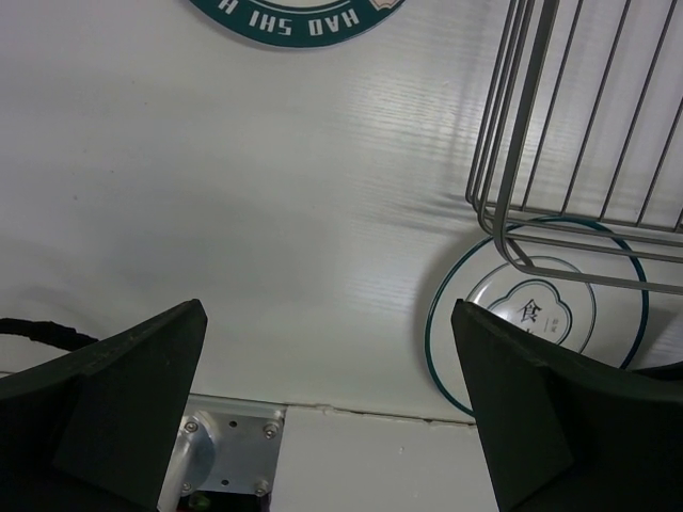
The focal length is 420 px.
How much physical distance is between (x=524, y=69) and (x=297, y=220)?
18.4 cm

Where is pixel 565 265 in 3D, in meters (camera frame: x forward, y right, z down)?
(0.325, 0.172, 0.007)

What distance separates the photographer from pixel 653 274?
1.097 feet

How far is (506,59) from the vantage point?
0.273m

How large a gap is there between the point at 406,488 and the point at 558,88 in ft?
1.142

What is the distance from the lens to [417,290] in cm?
32.1

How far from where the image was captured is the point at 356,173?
290 millimetres

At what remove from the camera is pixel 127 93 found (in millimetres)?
263

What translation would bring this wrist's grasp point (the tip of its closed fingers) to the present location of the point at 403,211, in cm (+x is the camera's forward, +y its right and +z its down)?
(15.2, 4.9, -5.1)

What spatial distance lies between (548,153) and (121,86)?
0.952 ft

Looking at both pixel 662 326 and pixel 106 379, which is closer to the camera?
pixel 106 379

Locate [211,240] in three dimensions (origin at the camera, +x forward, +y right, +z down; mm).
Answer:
(296, -95, -11)

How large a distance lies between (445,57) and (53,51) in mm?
244

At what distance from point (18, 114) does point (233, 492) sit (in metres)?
0.314

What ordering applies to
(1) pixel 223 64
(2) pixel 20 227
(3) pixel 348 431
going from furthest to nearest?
(3) pixel 348 431
(2) pixel 20 227
(1) pixel 223 64

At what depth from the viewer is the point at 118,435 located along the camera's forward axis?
92 millimetres

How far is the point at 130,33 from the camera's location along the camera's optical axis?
0.828 ft

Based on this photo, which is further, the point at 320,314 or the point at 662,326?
the point at 662,326

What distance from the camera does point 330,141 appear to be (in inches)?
11.10

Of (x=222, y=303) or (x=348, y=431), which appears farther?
(x=348, y=431)

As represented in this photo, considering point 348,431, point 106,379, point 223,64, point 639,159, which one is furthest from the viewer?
point 348,431

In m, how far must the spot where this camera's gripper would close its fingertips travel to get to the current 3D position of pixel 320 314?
0.174

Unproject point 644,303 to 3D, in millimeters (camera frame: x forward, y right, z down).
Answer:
(342, 247, 39)

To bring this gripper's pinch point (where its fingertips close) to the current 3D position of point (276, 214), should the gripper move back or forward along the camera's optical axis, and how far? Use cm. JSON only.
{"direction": "forward", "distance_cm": 14.5}

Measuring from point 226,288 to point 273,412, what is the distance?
112 mm

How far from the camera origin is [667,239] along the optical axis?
0.326 metres

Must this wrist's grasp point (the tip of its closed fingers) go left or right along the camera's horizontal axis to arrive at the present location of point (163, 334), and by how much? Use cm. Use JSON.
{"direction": "left", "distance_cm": 4.3}
